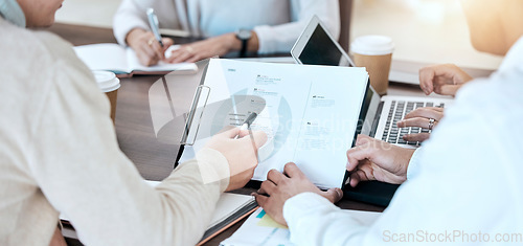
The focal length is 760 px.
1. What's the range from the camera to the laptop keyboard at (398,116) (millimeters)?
I'd say 1475 millimeters.
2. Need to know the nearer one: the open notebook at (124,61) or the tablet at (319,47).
Looks like the tablet.
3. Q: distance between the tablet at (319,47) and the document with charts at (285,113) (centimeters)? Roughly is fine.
Roughly 19 centimeters in a straight line.
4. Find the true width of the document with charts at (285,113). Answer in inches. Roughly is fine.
About 11 inches.
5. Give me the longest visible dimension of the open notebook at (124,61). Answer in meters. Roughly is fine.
Estimated 0.29 meters.
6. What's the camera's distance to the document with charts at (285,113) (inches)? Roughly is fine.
52 inches.
